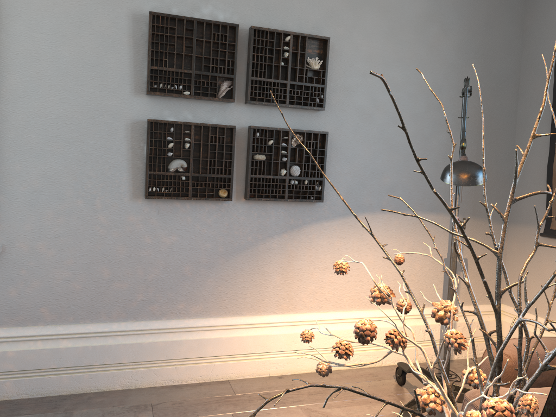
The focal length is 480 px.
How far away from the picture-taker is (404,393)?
8.81 feet

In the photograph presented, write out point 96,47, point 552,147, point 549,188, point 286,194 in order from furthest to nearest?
point 552,147, point 286,194, point 96,47, point 549,188

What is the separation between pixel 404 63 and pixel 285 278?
153 centimetres

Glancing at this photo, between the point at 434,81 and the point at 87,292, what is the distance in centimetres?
243

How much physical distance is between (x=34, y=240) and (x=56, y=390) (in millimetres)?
780

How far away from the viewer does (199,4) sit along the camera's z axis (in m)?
2.59

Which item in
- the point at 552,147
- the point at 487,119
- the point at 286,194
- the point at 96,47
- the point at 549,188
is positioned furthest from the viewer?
the point at 487,119

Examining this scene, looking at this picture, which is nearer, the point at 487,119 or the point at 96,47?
the point at 96,47

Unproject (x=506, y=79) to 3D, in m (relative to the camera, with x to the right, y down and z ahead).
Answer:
(1.55, -0.85, 3.26)

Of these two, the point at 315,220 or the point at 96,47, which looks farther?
the point at 315,220

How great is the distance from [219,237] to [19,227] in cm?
101

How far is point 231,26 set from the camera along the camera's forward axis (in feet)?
8.53

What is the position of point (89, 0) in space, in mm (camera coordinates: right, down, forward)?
(-948, -1031, 2426)

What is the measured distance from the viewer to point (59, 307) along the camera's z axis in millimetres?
2487

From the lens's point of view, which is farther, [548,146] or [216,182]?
[548,146]

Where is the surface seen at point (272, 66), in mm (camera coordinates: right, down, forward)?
(-29, -772, 2676)

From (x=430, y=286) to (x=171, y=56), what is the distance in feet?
7.08

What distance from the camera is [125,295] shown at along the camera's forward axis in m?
2.58

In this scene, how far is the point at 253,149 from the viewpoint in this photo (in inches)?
106

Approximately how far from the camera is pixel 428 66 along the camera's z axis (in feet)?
10.0

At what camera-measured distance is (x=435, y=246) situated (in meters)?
0.73

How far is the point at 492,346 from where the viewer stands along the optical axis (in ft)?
6.41

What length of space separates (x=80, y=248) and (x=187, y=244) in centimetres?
55
